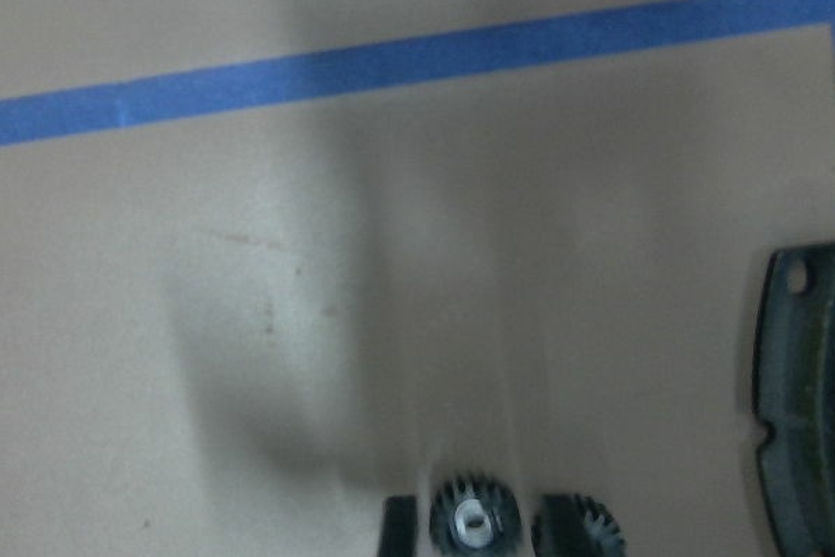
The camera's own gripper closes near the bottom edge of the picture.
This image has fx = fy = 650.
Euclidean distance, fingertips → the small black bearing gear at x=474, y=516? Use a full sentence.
Measured from the fingertips, the small black bearing gear at x=474, y=516 is 0.2 in away.

